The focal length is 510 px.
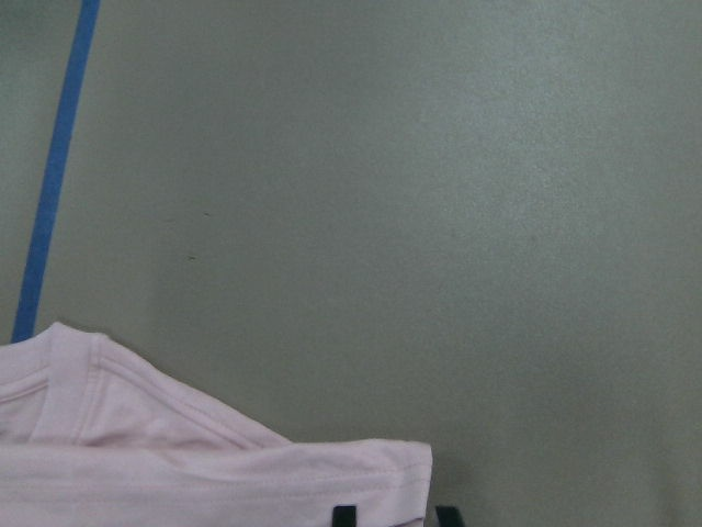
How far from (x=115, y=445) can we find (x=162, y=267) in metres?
0.078

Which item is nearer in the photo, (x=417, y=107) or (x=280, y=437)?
(x=280, y=437)

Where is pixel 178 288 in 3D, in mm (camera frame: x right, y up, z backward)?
(-78, -12, -228)

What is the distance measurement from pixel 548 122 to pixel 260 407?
0.180 meters

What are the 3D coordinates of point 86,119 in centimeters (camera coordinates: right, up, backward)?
(-13.2, 7.1, -25.1)

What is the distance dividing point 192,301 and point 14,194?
10.7 cm

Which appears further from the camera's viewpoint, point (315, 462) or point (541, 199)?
point (541, 199)

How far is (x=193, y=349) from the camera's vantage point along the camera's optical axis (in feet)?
0.724

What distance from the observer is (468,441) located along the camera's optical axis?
0.205m

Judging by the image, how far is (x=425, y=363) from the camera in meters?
0.213

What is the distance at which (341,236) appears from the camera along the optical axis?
22.6 centimetres

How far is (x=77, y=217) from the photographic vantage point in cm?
24.0

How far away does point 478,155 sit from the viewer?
0.231 metres

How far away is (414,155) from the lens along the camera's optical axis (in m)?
0.234

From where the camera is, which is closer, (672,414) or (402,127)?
(672,414)

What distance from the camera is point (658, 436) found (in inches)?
7.85

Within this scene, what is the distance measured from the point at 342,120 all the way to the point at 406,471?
0.156 meters

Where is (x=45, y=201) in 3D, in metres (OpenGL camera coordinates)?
(-0.148, 0.029, -0.244)

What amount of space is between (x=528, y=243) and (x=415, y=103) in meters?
0.084

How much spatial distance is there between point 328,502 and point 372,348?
0.062 m

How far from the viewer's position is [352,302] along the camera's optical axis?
8.63 inches
